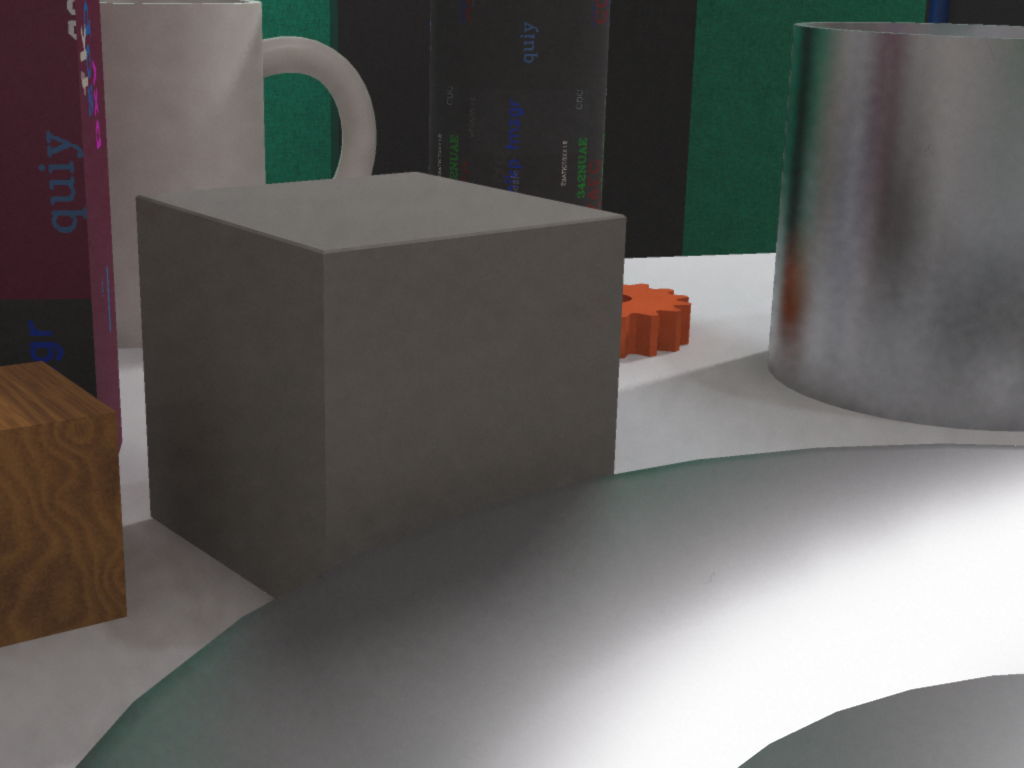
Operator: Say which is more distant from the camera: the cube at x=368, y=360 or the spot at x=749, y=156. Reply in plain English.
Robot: The spot at x=749, y=156 sits farther back.
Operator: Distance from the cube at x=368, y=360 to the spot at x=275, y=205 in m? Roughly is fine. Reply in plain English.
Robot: My estimate is 0.04 meters.
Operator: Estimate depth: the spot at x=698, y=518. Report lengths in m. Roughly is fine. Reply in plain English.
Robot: Depth: 0.22 meters.
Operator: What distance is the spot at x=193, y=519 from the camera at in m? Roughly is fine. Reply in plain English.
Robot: I'd say 0.24 meters.
